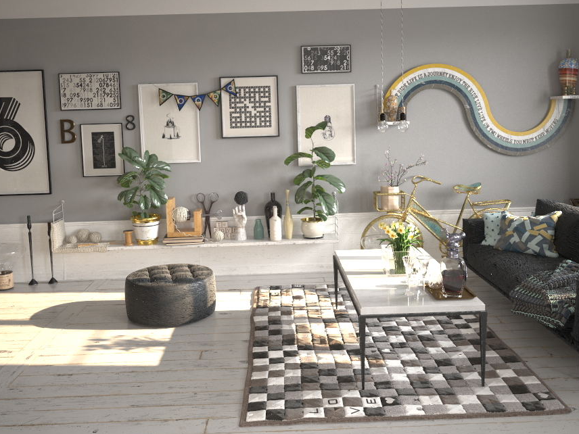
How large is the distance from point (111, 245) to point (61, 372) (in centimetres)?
209

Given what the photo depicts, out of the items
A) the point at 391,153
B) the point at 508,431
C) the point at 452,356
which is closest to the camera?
the point at 508,431

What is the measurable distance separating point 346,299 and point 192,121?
7.58ft

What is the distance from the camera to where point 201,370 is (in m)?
3.91

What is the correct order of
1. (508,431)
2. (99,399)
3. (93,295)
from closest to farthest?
(508,431) < (99,399) < (93,295)

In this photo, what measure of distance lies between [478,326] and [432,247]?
1.78m

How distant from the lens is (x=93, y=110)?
5.86 metres

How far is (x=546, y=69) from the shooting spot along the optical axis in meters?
5.92

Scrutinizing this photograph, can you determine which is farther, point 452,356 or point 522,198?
point 522,198

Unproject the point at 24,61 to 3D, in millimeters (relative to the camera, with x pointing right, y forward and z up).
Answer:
(-2605, 5757, 1524)

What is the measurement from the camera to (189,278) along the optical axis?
15.6ft

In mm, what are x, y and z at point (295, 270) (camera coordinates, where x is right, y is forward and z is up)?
(58, 6175, -544)

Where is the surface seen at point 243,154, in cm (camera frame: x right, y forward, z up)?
(-46, 598, 63)

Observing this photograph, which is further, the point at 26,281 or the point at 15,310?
the point at 26,281

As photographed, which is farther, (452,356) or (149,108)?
(149,108)

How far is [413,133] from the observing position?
5993mm

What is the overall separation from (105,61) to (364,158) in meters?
2.75

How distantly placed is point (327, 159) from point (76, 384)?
9.73 feet

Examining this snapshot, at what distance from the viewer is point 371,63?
5859 millimetres

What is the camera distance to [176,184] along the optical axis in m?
6.01

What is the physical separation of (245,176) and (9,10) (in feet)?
9.24

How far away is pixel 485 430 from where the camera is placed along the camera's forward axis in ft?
10.2

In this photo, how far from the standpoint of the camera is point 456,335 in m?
4.34
